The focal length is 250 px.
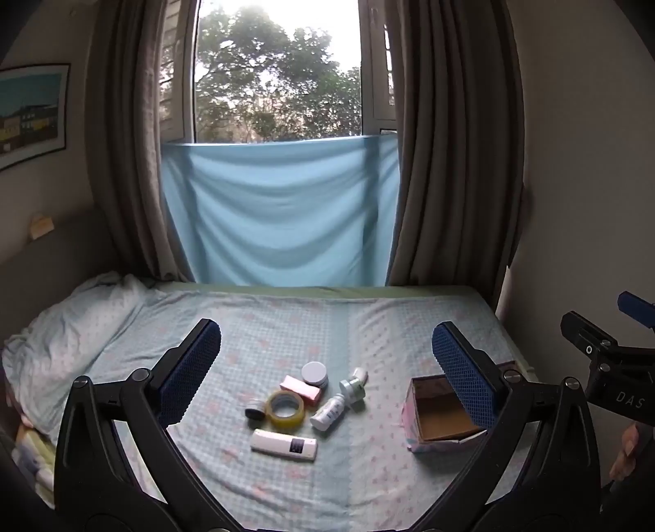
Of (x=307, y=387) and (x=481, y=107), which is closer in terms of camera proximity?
(x=307, y=387)

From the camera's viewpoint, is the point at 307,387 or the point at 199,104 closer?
the point at 307,387

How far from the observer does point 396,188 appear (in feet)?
3.62

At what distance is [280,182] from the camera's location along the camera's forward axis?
1.14 metres

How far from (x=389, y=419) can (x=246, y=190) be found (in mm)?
1112

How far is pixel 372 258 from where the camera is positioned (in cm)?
126.3

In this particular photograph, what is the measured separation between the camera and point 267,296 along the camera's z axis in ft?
3.33

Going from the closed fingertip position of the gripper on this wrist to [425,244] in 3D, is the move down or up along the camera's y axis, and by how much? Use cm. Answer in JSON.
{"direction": "up", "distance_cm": 5.9}

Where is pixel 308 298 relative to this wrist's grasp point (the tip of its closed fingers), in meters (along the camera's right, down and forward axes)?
(-0.078, 0.158, 0.867)

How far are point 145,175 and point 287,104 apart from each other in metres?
0.73

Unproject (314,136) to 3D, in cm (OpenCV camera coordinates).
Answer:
(-6.3, -52.2, 107.8)

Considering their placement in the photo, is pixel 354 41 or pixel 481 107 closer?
pixel 481 107

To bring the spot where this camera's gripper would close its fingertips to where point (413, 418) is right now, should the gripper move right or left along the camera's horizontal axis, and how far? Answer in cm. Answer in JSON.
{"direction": "right", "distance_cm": 19.1}

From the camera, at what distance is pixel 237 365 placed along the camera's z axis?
0.69m

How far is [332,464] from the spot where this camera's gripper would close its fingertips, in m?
0.53

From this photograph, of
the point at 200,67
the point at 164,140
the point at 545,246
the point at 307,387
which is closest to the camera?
the point at 307,387

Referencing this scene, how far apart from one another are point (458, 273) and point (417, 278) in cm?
21.5

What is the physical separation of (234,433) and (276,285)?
91.4 cm

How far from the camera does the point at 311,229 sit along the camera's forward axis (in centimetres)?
122.3

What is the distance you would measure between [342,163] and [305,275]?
60.1cm

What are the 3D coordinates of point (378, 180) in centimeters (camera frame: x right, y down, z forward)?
(23.0, -32.1, 111.6)

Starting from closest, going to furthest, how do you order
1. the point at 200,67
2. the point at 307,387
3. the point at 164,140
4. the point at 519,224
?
the point at 307,387
the point at 519,224
the point at 200,67
the point at 164,140

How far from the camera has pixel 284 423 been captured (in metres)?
0.51

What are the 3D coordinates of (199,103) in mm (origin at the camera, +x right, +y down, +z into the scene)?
(-656, -753, 1013)

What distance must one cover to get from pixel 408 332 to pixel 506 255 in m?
0.58

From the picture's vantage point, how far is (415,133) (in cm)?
83.6

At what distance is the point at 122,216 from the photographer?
3.220 ft
